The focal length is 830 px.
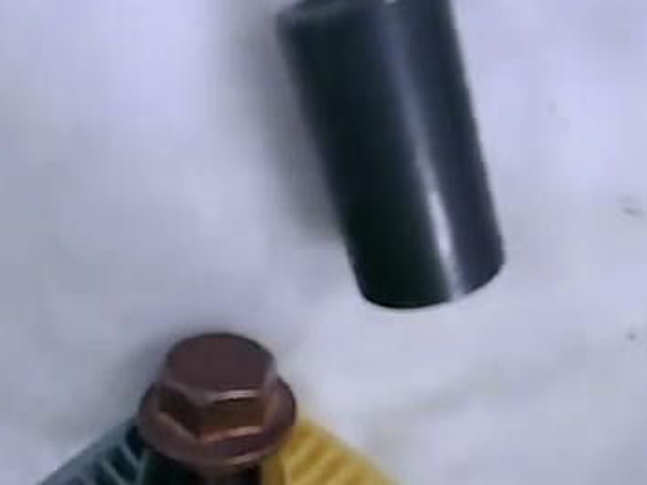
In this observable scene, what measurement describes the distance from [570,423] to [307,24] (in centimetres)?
7.3

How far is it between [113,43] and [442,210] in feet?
0.142

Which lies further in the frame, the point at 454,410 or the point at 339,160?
the point at 454,410

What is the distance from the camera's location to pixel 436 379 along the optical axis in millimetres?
121

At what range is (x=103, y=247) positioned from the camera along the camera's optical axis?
109mm

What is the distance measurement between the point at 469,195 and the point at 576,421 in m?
0.050

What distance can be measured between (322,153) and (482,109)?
0.023 meters

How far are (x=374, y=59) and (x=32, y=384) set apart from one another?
0.069m

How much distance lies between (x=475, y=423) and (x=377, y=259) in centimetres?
4.1

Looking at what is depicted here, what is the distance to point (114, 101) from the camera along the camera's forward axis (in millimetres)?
101

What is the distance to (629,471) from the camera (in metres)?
0.130

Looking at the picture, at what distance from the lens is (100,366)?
11.6cm

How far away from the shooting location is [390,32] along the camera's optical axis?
84 mm

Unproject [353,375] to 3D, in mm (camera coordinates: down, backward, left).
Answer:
(19, -120, -4)

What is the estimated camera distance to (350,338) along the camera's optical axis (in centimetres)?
11.7

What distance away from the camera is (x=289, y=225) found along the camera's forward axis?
10.9cm

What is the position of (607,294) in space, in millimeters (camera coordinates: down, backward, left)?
(7, -116, -39)

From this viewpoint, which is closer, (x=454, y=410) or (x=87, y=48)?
(x=87, y=48)

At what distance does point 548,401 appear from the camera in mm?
123

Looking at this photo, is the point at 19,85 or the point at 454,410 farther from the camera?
the point at 454,410

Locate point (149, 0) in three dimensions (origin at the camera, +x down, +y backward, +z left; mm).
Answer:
(-28, -97, 20)
